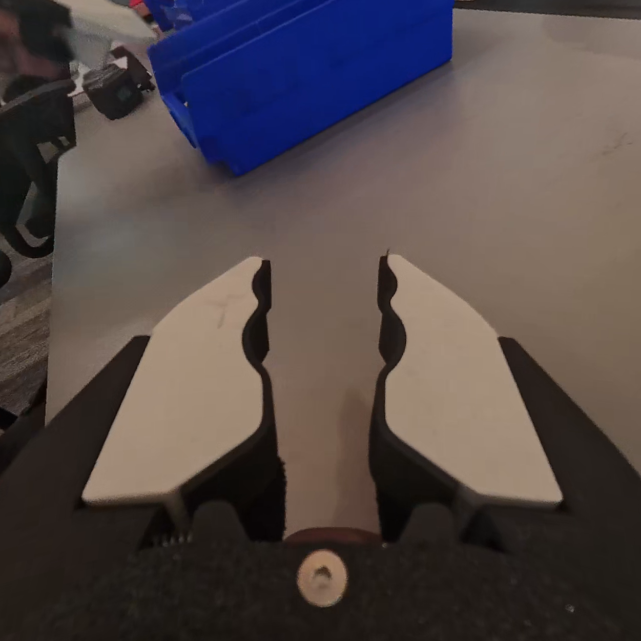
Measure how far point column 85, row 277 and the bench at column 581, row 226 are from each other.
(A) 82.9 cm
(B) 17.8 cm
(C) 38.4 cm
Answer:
(C)
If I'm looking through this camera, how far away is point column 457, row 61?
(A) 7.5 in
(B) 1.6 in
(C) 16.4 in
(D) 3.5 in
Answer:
(C)
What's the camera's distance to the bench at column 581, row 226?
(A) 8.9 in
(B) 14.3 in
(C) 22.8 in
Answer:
(A)
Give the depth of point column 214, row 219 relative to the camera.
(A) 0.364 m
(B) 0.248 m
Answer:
(A)
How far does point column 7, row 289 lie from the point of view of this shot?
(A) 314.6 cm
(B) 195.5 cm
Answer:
(B)
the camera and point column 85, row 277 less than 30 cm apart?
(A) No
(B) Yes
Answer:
(A)
